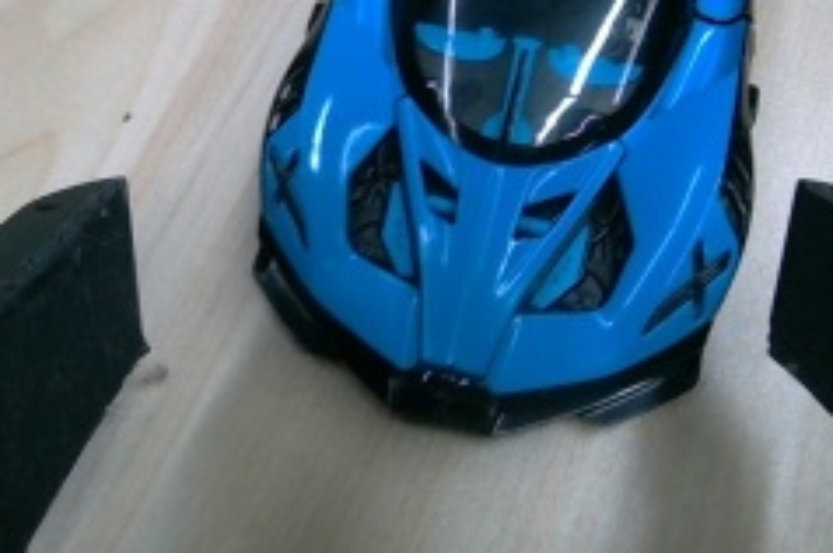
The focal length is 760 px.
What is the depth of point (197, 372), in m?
0.115
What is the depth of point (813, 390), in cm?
8.5
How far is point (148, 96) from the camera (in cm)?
13.9
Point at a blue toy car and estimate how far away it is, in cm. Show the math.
Location: (505, 162)
Endpoints: (293, 65), (754, 97)
Apparent size = √((754 − 293)² + (97 − 65)²) = 462 px
True size ≈ 6.1 cm
Distance = focal length × true size / apparent size = 760 × 6.1 / 462 = 10.0 cm
